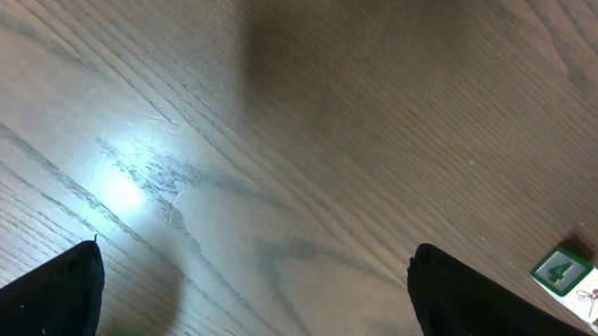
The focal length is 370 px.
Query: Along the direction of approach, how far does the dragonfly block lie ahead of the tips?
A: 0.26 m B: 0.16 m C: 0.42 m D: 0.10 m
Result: D
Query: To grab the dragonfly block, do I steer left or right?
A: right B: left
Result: A
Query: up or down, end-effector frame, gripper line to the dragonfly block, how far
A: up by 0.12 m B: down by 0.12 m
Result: B
